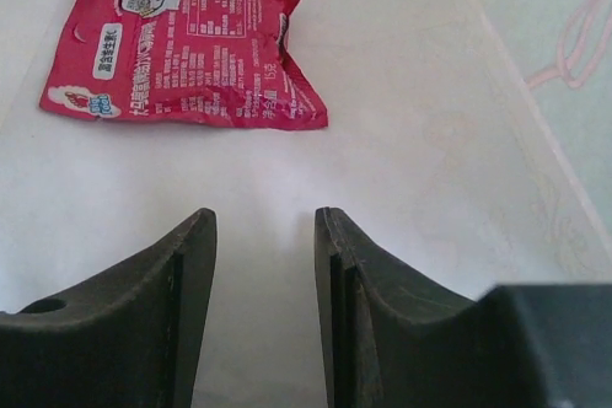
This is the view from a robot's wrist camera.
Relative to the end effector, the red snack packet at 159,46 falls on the left.
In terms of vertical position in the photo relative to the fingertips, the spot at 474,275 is further down.
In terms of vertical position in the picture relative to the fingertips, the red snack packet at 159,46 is further up.
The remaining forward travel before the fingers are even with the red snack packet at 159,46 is 0.095m.
